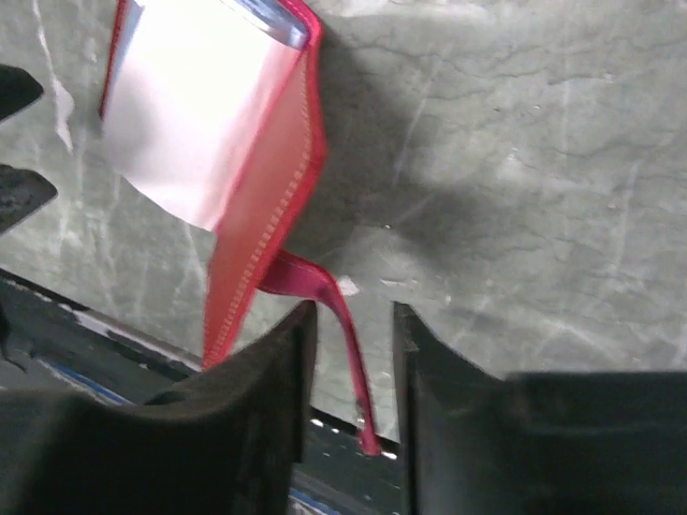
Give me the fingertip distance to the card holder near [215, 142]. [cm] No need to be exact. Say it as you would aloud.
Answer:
Eight centimetres.
